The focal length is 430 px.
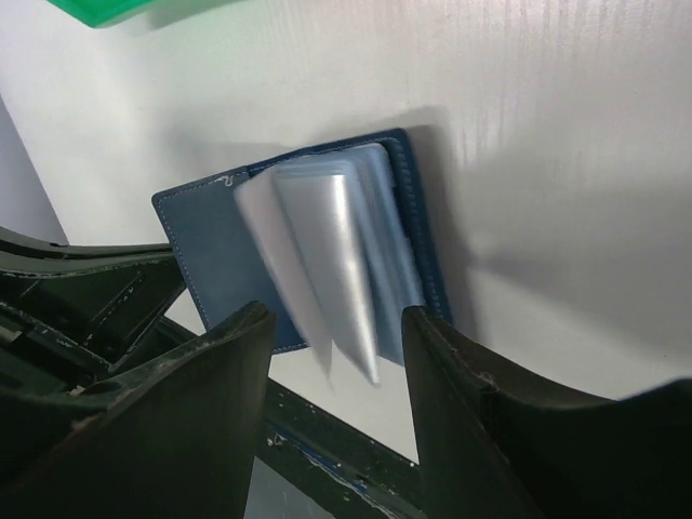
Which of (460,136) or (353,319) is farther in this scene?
(353,319)

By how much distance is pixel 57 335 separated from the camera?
22.1cm

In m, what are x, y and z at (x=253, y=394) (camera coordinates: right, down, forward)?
(-0.025, 0.037, 0.114)

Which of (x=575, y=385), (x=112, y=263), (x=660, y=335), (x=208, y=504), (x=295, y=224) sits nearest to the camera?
(x=208, y=504)

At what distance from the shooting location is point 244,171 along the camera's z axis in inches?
7.80

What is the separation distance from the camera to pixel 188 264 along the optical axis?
0.743 feet

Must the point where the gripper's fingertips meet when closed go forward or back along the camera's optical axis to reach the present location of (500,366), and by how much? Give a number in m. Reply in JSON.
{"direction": "back", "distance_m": 0.064}

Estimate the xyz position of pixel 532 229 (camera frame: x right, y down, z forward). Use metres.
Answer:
(0.064, -0.010, 0.143)

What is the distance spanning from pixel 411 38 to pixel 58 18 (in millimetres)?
302

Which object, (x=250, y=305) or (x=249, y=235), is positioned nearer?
(x=250, y=305)

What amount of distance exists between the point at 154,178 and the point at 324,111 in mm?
188

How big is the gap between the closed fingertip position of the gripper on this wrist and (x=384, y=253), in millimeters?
30

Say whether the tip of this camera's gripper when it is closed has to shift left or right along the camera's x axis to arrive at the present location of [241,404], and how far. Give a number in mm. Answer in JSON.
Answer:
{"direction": "left", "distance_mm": 22}

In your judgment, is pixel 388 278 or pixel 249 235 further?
pixel 249 235

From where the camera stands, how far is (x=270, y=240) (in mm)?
195

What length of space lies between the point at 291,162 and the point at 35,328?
0.527ft

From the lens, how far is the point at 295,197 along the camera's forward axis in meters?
0.178

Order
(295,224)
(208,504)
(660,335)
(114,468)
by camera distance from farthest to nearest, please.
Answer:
(295,224)
(660,335)
(208,504)
(114,468)

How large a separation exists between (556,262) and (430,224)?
1.90 inches

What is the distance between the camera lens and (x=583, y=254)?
13.6 cm

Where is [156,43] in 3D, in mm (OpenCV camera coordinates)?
(-107, -122, 235)

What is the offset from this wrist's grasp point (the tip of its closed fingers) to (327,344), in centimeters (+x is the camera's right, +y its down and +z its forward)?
(-0.7, 2.6, 7.3)

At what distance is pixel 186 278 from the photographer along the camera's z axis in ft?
0.755

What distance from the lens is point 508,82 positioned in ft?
0.418

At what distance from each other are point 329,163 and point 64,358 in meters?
0.184

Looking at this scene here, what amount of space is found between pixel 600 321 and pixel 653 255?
1.17 inches

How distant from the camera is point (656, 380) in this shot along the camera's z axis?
0.139m
